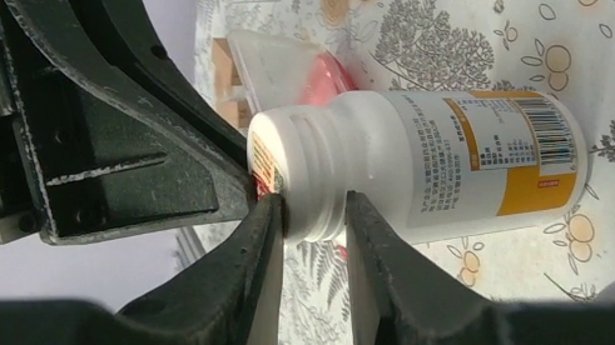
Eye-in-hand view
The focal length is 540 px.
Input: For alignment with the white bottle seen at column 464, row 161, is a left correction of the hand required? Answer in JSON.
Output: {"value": false}
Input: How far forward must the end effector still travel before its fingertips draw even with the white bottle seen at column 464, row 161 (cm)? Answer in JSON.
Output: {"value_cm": 1.4}
